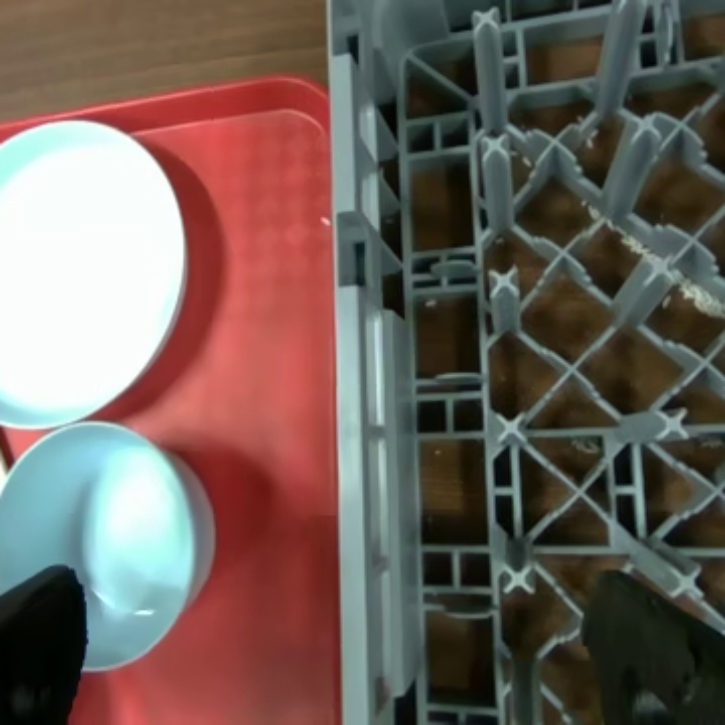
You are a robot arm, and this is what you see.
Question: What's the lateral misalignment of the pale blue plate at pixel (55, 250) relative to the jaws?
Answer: 17.4cm left

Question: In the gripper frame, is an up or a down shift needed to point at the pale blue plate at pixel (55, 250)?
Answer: down

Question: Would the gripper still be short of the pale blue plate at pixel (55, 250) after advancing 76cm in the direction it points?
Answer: no

